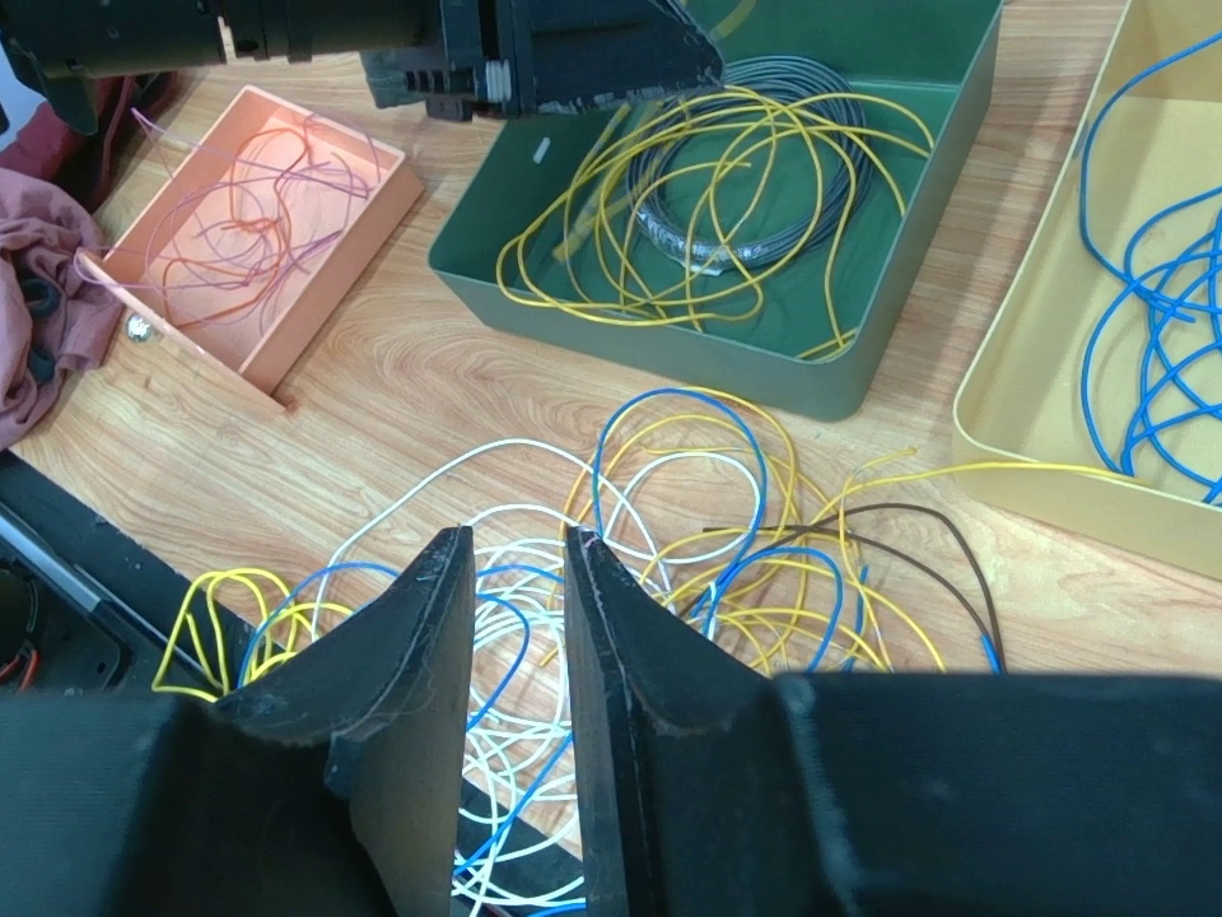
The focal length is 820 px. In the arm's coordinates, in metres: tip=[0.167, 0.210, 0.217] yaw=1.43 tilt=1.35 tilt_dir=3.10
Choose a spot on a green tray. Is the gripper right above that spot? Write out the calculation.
Green tray: pixel (910, 49)
Where the gripper would land: (731, 707)
Gap right in the image ~ 0.118 m
Gap up in the image ~ 0.279 m
Image right, in the arm's axes = (cos(yaw), sin(yaw)) = (cos(1.43), sin(1.43)) = (0.140, 0.990)
Image up, in the arm's axes = (-sin(yaw), cos(yaw)) = (-0.990, 0.140)
Move = gap right * image right + gap up * image up = 0.118 * (0.140, 0.990) + 0.279 * (-0.990, 0.140) = (-0.260, 0.156) m
New position = tip + move = (0.167, 0.210) + (-0.260, 0.156) = (-0.093, 0.366) m
Length of the move = sqrt((-0.260)**2 + 0.156**2) = 0.303 m
Lined up (within 0.02 m)? 0.303 >= 0.02, so no
